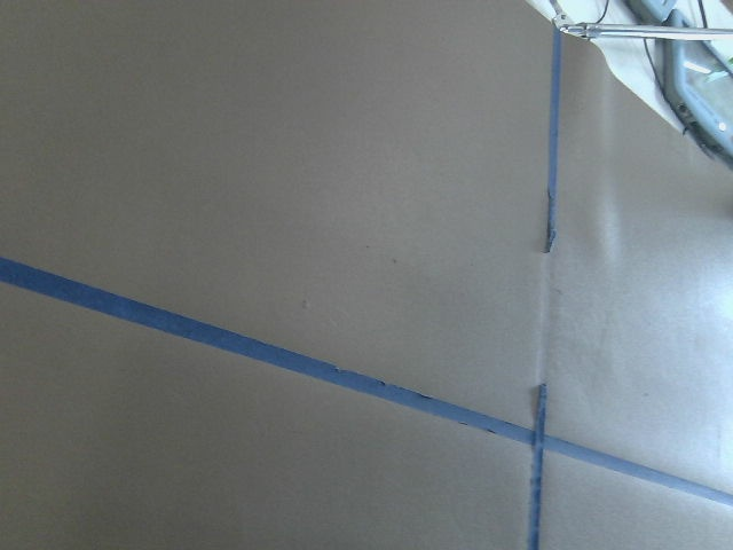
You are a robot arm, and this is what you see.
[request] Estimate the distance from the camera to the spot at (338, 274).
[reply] 0.303 metres.
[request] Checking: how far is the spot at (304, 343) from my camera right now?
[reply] 0.282 metres.
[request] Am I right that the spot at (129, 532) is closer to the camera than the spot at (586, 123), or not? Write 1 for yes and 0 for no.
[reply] 1
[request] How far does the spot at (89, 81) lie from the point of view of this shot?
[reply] 0.259 metres.
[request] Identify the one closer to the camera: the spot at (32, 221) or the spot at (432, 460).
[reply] The spot at (32, 221).
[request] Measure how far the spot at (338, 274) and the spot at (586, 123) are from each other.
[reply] 0.309 metres.
